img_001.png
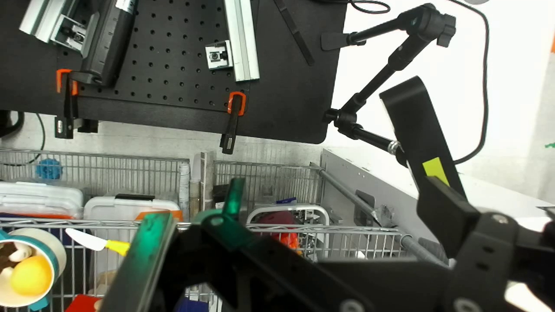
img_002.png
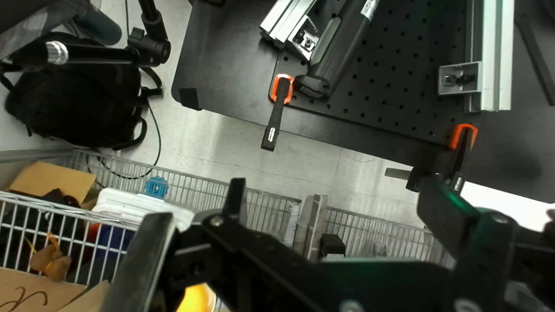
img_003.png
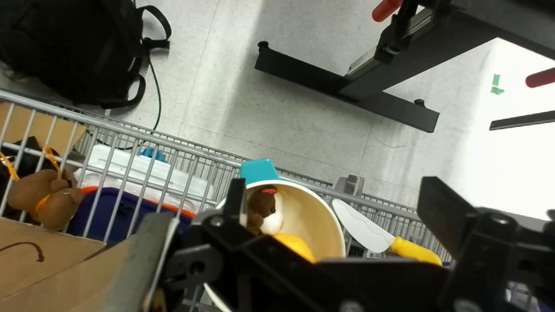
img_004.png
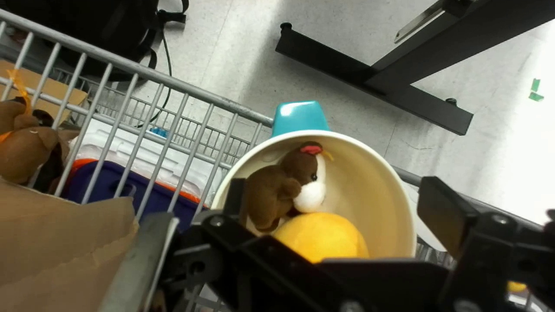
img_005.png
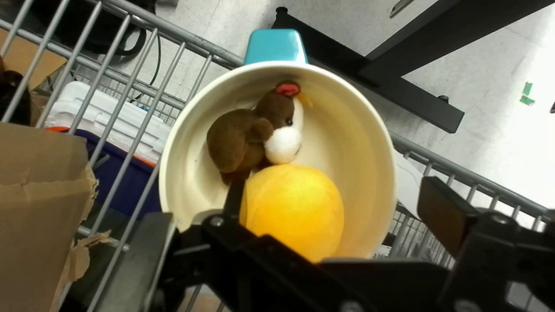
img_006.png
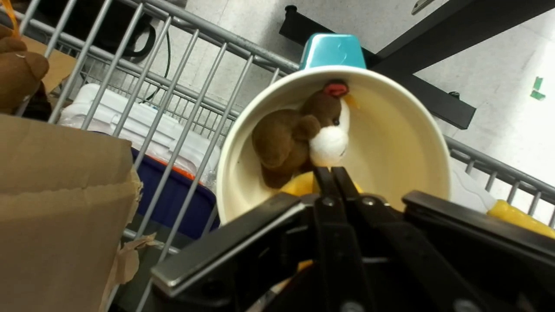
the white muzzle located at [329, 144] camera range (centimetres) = 18.2
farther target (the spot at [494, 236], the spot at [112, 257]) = spot at [112, 257]
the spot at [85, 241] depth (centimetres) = 16.5
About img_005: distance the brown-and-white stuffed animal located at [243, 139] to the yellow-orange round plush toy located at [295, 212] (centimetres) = 4.9
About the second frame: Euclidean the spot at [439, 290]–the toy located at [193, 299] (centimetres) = 44.8
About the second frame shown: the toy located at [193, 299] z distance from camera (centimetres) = 46.3
